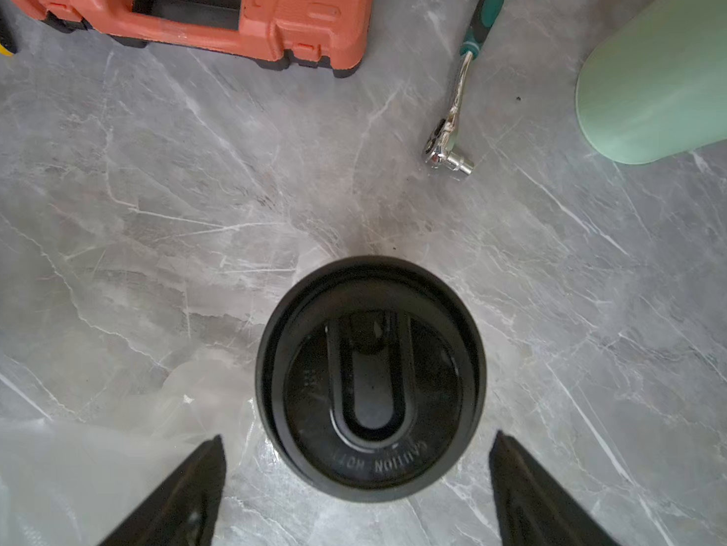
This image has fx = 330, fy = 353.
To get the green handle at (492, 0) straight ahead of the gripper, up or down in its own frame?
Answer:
up
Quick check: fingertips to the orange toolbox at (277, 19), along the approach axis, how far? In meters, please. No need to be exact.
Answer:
around 0.21 meters
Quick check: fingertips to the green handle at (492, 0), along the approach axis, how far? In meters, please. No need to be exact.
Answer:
around 0.26 meters
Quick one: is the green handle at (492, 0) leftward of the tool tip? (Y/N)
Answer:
N
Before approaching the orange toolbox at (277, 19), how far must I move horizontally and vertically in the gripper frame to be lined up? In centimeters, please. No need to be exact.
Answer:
left 5 centimeters; up 13 centimeters
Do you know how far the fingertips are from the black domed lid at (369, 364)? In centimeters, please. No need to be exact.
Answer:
around 3 centimeters
